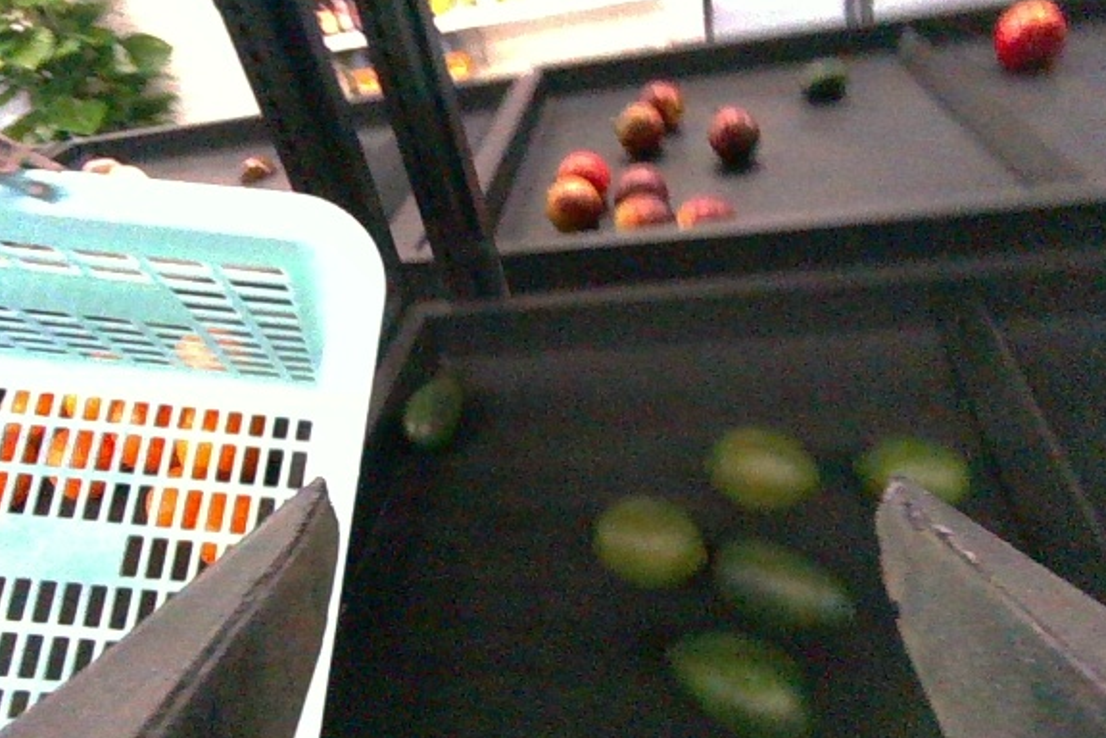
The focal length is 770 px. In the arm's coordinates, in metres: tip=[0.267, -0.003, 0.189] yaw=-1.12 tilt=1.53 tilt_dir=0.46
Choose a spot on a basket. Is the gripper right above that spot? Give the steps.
Basket: pixel (148, 350)
Going straight down, the gripper lands: below the picture
Offset right in the picture ≈ -0.256 m
Offset up in the picture ≈ 0.278 m
Picture right, in the arm's axes = (cos(yaw), sin(yaw)) = (cos(-1.12), sin(-1.12)) = (0.436, -0.900)
Picture up, in the arm's axes = (-sin(yaw), cos(yaw)) = (0.900, 0.436)
Move = offset right × picture right + offset up × picture up = -0.256 × (0.436, -0.900) + 0.278 × (0.900, 0.436) = (0.139, 0.352) m
Goal = tip + move = (0.267, -0.003) + (0.139, 0.352) = (0.406, 0.349) m
Distance to move = √(0.139² + 0.352²) = 0.378 m
Lined up (within 0.02 m)? 0.378 ≥ 0.02, so no
